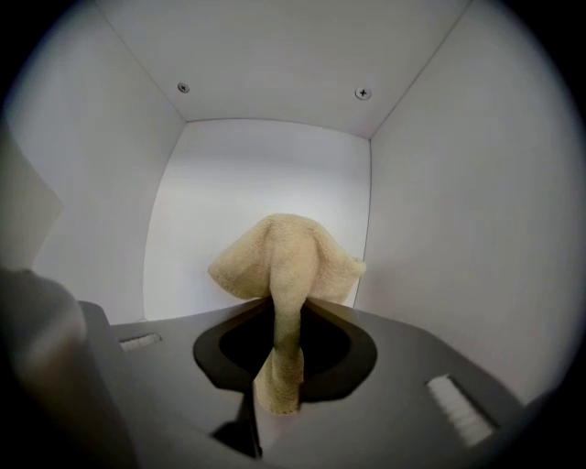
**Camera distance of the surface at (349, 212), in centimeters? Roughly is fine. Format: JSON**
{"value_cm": 13}

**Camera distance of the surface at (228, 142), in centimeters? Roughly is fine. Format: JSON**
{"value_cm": 14}

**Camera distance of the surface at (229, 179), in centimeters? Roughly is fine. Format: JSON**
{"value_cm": 13}

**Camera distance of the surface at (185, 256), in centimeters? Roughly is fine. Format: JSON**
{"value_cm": 13}

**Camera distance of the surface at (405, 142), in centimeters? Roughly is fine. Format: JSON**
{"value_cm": 8}

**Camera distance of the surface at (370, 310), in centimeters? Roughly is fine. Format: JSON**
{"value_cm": 10}

